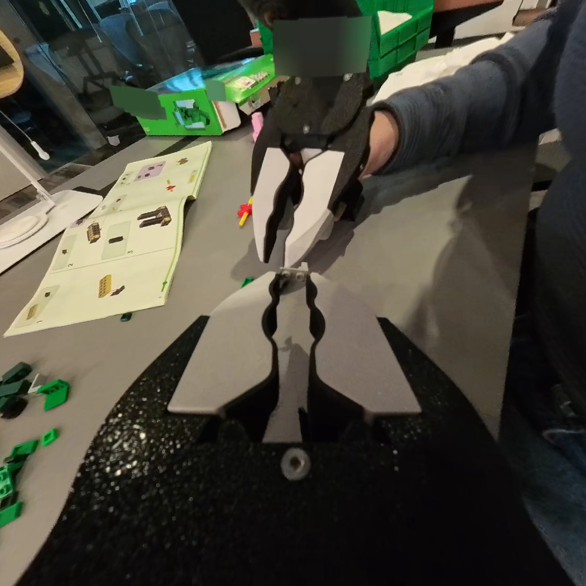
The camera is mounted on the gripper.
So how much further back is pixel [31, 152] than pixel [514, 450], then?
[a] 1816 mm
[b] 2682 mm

b

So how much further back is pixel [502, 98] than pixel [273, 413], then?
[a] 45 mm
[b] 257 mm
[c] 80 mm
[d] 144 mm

c

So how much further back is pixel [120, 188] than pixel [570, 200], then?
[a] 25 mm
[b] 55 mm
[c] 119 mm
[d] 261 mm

d

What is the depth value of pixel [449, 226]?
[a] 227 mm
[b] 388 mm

a

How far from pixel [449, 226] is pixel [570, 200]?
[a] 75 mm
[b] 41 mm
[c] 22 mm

a

